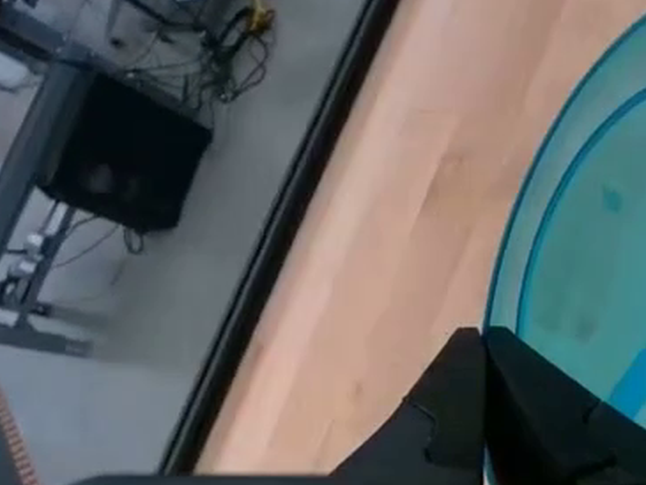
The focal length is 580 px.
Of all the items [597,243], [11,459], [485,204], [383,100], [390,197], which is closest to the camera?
[597,243]

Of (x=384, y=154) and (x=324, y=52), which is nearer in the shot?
(x=384, y=154)

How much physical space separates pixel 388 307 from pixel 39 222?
2834 mm

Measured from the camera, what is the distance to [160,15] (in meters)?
3.038

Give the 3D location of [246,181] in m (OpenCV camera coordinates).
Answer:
(-0.275, -0.228, 2.261)

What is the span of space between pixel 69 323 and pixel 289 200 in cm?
271.9

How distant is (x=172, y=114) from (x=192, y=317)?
844 mm

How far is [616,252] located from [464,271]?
0.680ft

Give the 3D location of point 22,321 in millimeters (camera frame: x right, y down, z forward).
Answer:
(-1303, 352, 2769)

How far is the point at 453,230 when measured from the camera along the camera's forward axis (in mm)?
345

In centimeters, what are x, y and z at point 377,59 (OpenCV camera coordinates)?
(4.5, -14.5, 46.0)

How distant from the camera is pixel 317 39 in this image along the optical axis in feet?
7.448

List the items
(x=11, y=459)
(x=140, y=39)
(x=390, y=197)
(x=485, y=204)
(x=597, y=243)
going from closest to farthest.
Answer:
(x=597, y=243), (x=485, y=204), (x=390, y=197), (x=11, y=459), (x=140, y=39)

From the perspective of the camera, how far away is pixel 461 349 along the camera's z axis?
9.2 centimetres

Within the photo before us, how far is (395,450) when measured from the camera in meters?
0.061

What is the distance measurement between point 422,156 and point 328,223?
9.0 cm

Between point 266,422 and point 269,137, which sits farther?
point 269,137

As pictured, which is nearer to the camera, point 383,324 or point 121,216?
point 383,324

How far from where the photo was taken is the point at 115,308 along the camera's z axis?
8.621 ft

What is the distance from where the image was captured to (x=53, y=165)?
2.262 m

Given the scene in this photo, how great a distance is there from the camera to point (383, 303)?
0.367 metres

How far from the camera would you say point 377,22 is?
18.25 inches

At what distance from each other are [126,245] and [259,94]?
936mm
